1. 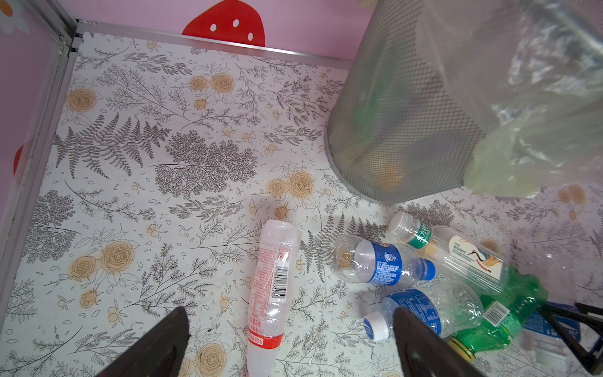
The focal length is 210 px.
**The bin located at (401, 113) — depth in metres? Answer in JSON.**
{"value_m": 0.200}

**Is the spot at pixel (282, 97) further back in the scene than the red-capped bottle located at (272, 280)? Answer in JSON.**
{"value": true}

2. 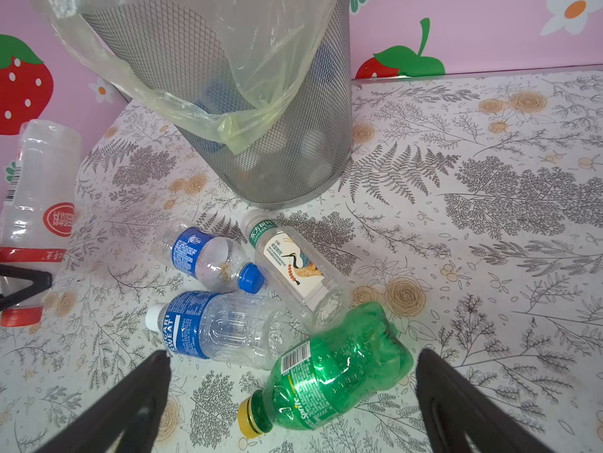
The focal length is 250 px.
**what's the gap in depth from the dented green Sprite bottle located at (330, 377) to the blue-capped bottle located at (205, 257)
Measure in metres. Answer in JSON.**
{"value_m": 0.093}

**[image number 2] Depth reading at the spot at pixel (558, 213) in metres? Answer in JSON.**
{"value_m": 0.274}

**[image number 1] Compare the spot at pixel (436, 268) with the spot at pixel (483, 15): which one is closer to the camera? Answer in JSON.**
{"value": "spot at pixel (483, 15)"}

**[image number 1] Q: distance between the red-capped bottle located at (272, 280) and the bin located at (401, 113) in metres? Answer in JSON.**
{"value_m": 0.221}

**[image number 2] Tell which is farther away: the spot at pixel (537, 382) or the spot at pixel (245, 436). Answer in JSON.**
{"value": "spot at pixel (245, 436)"}

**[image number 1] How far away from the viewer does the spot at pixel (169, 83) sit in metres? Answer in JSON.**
{"value_m": 0.360}

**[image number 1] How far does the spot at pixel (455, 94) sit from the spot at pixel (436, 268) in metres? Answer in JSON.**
{"value_m": 0.279}

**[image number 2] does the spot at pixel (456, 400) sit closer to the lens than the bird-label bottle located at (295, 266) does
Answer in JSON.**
{"value": true}

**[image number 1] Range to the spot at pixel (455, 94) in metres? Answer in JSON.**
{"value_m": 0.135}

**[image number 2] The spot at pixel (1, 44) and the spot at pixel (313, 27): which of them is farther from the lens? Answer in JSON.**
{"value": "spot at pixel (1, 44)"}

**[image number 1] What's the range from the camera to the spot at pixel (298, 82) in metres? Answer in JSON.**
{"value_m": 0.405}

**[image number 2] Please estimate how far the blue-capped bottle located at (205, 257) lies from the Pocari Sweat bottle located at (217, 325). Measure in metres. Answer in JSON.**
{"value_m": 0.080}

